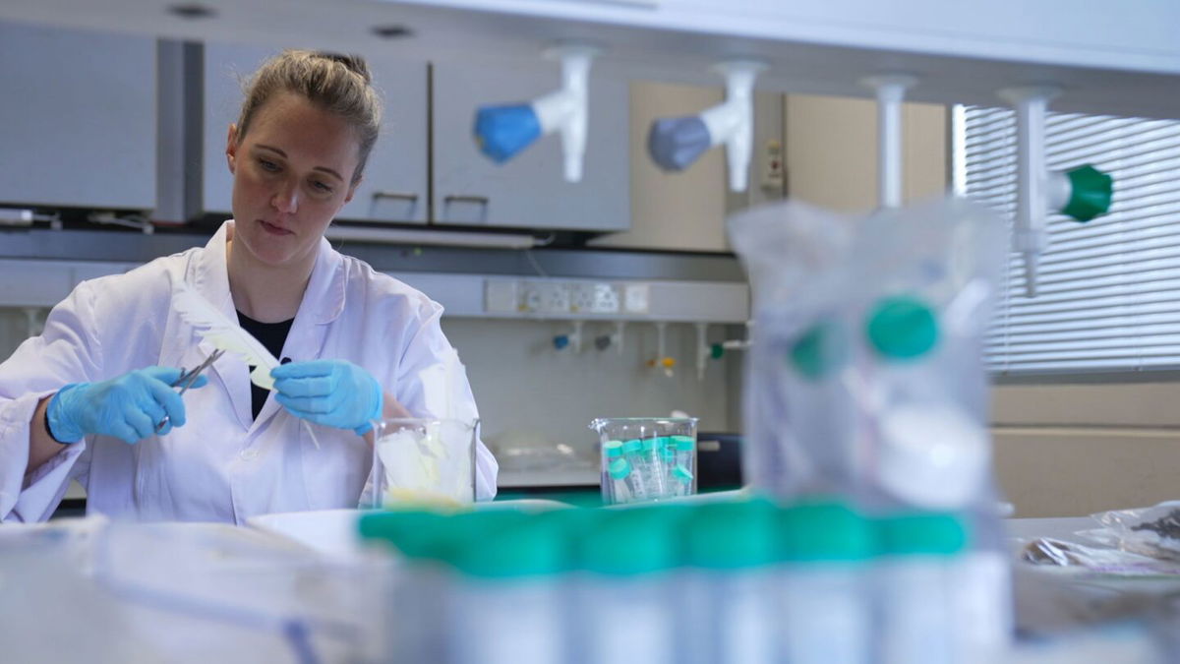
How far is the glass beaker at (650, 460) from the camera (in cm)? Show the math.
Edge pixels: (600, 460), (697, 460)
True size ≈ 12.7 cm
Apparent size = 697 − 600 = 97 px
Focal length ≈ 1140 px
Distance from the camera = focal length × true size ÷ apparent size = 1140 × 12.7 ÷ 97 = 149.3 cm
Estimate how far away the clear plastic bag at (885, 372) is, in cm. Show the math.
Edge pixels: (922, 202), (922, 510)
True size ≈ 18.0 cm
Apparent size = 510 − 202 = 308 px
Distance from the camera = focal length × true size ÷ apparent size = 1140 × 18.0 ÷ 308 = 66.6 cm
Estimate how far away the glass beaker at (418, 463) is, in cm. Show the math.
Edge pixels: (373, 465), (476, 465)
True size ≈ 11.0 cm
Apparent size = 476 − 373 = 103 px
Distance from the camera = focal length × true size ÷ apparent size = 1140 × 11.0 ÷ 103 = 121.7 cm
